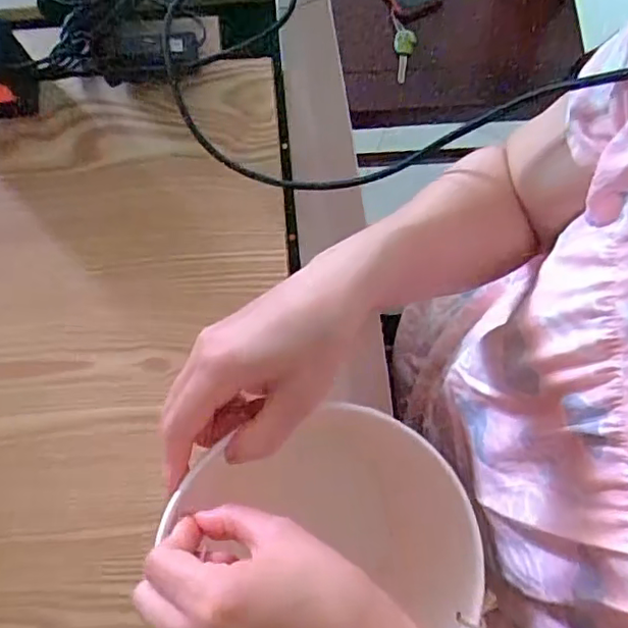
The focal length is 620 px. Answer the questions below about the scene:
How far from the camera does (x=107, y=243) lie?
1.588 ft

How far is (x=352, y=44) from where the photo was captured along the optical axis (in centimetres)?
86.8

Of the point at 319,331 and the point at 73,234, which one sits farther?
the point at 73,234

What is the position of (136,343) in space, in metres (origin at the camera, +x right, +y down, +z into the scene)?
(-0.134, 0.022, 0.469)

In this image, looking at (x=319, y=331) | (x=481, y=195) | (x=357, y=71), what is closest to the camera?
(x=319, y=331)

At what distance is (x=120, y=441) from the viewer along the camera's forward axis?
455 mm

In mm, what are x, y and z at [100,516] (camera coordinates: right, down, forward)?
(-153, 144, 448)

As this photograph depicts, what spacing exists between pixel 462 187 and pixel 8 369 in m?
0.35

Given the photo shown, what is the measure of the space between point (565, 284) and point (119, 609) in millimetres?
361

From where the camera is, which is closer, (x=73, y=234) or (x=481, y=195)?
(x=481, y=195)

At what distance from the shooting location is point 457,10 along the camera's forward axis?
892mm

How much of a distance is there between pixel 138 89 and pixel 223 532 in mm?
355

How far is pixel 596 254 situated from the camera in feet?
1.07

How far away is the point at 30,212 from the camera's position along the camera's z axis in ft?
1.60

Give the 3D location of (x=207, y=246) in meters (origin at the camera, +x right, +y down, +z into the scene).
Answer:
(-0.084, -0.054, 0.486)

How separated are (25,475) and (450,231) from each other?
0.35 metres

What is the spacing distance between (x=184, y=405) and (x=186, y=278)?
19.5 cm

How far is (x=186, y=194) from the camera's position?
1.615 feet

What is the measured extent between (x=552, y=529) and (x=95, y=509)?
30.9cm

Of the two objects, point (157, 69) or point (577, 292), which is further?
point (157, 69)

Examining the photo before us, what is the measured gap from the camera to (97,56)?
476 millimetres

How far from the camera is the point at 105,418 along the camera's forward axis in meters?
0.46

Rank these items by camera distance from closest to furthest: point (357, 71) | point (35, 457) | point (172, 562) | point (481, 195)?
point (172, 562) → point (481, 195) → point (35, 457) → point (357, 71)
